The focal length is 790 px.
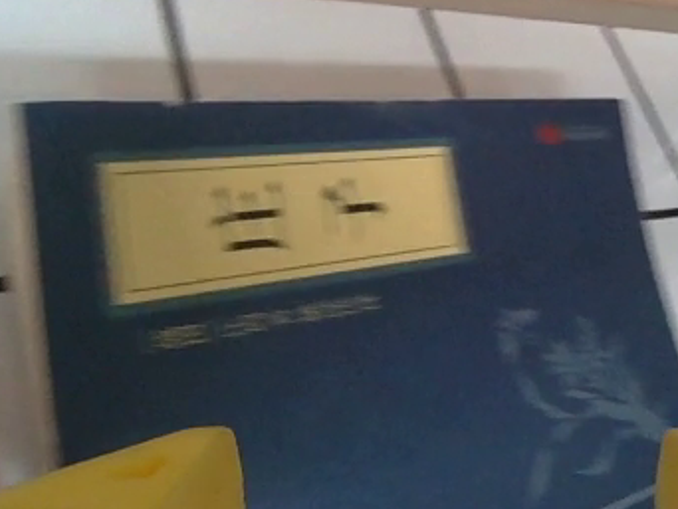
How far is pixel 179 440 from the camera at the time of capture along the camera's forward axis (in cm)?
9.1

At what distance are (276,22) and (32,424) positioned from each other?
14.7 cm

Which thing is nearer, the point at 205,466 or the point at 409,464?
the point at 205,466

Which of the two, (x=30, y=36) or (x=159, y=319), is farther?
(x=30, y=36)

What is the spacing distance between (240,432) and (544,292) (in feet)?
0.315

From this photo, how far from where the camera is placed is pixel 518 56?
306 millimetres

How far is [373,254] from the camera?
0.199 m

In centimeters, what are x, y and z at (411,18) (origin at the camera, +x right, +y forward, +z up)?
(2.7, 29.0, 8.9)

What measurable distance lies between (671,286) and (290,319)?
0.163 m

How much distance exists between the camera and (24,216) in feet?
0.537

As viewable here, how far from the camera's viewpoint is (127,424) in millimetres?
166

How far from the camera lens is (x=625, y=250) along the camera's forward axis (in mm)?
241

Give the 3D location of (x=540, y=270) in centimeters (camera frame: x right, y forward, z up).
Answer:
(5.8, 22.4, -0.5)

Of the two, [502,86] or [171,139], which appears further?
[502,86]

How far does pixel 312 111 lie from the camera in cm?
19.7

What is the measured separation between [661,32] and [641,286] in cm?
17.8

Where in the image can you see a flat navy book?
[343,335]

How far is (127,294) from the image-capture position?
170 millimetres
